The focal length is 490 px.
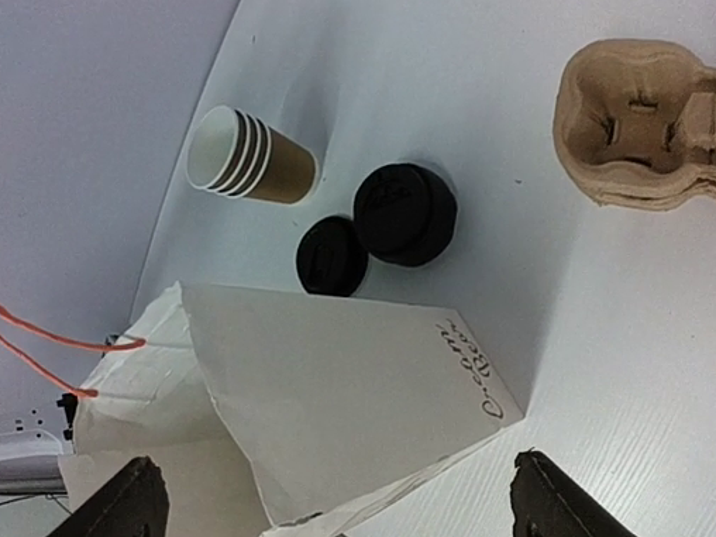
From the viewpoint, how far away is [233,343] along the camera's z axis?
0.693 ft

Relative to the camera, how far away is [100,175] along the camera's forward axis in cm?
65.8

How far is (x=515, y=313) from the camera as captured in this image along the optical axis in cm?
38.1

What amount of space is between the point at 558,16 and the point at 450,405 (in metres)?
0.351

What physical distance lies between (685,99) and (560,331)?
0.644 ft

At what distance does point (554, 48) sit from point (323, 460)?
1.263ft

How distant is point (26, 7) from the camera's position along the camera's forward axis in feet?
1.575

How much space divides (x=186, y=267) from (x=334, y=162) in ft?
0.978

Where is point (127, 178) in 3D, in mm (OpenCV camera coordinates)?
(-361, -139, 691)

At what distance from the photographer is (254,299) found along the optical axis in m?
0.241

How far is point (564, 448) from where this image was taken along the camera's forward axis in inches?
13.31

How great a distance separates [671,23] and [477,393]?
0.344 metres

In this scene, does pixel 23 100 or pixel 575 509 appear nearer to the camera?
pixel 575 509

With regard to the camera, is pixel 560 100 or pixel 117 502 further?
pixel 560 100

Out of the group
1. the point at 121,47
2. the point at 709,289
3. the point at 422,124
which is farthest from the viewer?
the point at 121,47

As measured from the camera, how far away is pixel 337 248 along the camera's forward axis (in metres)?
0.480

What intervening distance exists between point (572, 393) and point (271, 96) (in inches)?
20.06

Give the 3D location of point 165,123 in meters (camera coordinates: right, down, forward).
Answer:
(-0.307, -0.230, 0.707)

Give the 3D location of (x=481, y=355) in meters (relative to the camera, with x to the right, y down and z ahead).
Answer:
(0.101, 0.072, 0.386)

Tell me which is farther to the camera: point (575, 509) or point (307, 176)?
point (307, 176)

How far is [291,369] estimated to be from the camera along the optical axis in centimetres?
22.3

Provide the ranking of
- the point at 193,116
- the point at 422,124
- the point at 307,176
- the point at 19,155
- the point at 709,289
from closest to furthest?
the point at 709,289, the point at 422,124, the point at 307,176, the point at 19,155, the point at 193,116

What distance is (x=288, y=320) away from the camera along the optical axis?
24.8 cm
